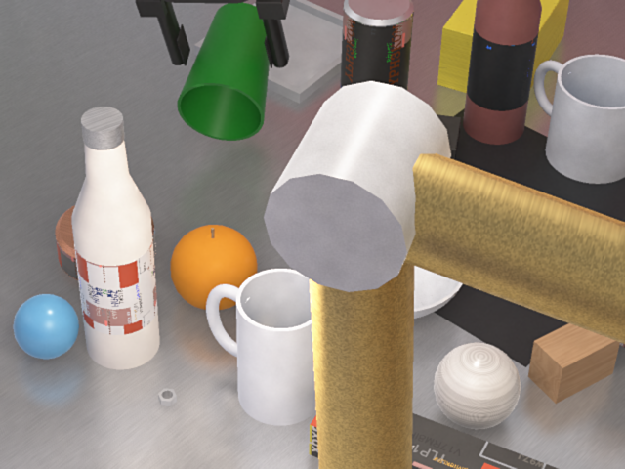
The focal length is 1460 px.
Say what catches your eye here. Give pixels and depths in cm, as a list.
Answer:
- cup [232, 67]: 132.0 cm
- ball [477, 386]: 109.6 cm

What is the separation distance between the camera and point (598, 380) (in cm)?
118.0

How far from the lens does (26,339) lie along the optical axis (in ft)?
3.792

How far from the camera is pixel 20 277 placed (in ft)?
4.123

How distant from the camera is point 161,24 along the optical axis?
1323mm

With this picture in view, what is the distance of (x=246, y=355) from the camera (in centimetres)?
110.3

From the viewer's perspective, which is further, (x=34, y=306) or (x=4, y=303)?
(x=4, y=303)

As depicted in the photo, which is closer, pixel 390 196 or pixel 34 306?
pixel 390 196

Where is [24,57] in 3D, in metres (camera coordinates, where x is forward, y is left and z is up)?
(1.500, 0.296, 0.182)

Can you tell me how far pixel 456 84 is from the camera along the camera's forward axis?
1.467m

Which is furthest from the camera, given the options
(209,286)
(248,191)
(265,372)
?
(248,191)

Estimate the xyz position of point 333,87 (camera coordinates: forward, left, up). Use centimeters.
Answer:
(147.2, -2.1, 14.8)

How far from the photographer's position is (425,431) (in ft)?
3.578

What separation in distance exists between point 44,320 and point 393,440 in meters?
0.485

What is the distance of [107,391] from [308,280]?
0.621 ft

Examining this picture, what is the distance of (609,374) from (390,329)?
0.543 meters

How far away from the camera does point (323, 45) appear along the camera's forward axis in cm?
152.2

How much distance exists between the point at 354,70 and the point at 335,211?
2.553ft
